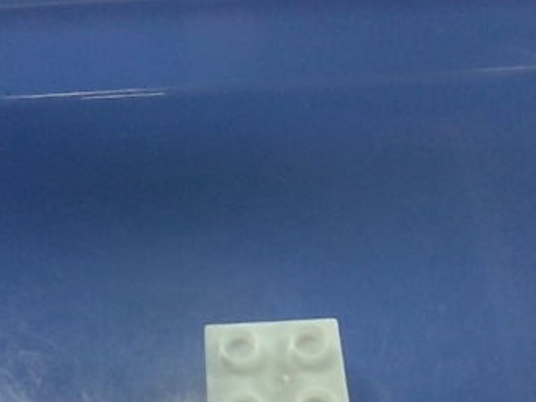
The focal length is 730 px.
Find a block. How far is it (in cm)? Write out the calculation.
Position in the image: (275, 372)
Edges: (208, 390), (345, 384)
Size in the image = sqrt((345 - 208)^2 + (390 - 384)^2) = 137 px
True size ≈ 3.1 cm
Distance = focal length * true size / size in the image = 730 * 3.1 / 137 = 16.5 cm
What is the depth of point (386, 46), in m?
0.240
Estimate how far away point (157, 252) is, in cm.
21.0
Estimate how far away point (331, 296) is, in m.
0.201
